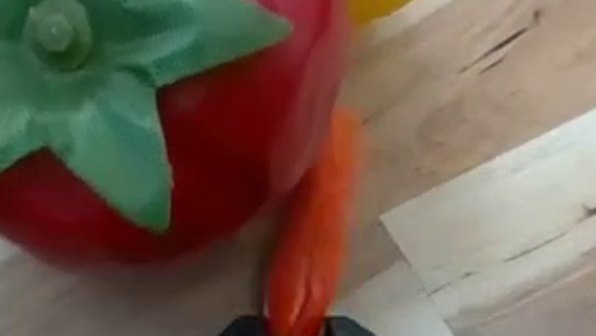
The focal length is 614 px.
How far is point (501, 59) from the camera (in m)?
0.130
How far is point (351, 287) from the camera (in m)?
0.112
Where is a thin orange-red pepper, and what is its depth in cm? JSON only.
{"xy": [309, 246], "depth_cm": 10.7}
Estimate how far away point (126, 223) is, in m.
0.070
